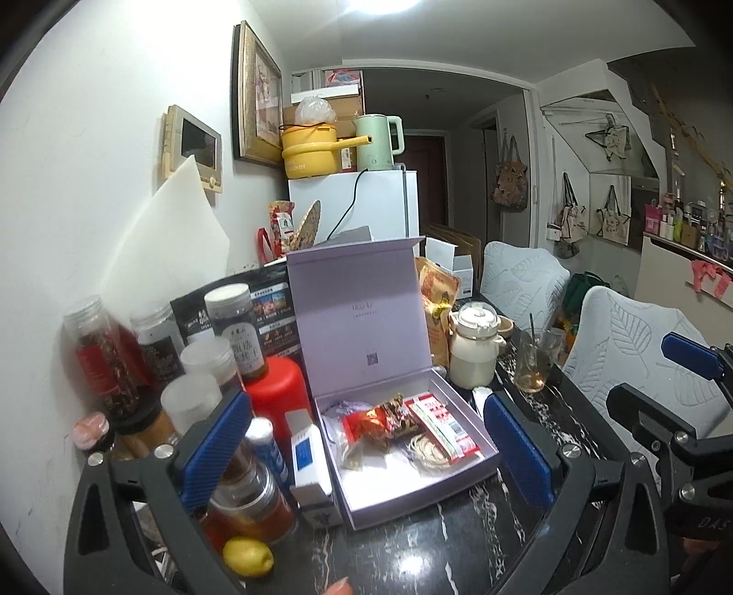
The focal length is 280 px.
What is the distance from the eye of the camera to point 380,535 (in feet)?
0.871

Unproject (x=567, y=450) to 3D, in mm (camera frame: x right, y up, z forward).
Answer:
(62, -43, 61)

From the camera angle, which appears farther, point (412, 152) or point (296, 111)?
point (412, 152)

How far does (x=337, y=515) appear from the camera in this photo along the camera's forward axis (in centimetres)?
27.2

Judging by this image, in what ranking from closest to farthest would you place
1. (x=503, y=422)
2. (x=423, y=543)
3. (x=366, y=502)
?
1. (x=503, y=422)
2. (x=423, y=543)
3. (x=366, y=502)

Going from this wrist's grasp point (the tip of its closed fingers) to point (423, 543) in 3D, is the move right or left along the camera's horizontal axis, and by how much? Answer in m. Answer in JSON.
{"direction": "right", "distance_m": 0.071}

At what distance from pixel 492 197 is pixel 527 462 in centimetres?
256.7

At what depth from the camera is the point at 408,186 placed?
102.7 centimetres

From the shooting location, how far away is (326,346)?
0.450m

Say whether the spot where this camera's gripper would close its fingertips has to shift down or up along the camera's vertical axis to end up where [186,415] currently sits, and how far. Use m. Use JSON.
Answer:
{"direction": "down", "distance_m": 0.052}

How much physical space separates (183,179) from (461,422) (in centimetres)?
64.3

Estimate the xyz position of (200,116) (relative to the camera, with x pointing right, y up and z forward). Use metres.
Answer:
(-0.374, 0.439, 0.445)

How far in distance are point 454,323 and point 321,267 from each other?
25.4 centimetres

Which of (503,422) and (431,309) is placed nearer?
(503,422)

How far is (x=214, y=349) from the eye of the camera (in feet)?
0.836

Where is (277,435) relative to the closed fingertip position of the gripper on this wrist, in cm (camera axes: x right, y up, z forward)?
(-11.5, -13.1, 20.0)

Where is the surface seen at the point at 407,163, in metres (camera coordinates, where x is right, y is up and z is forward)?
(0.594, 2.040, 3.514)

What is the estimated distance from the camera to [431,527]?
26.8 centimetres

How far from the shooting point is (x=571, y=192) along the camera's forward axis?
159.3 cm

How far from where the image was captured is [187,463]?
0.061m

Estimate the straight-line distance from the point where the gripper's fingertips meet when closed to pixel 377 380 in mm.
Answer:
354

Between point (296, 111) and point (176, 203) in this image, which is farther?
point (296, 111)

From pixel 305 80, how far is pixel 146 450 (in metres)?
1.878

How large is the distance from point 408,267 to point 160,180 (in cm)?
47.4

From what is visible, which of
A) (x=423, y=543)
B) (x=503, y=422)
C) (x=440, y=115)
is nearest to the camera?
(x=503, y=422)

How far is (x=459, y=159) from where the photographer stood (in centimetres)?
317.9

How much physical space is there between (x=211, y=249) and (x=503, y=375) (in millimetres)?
669
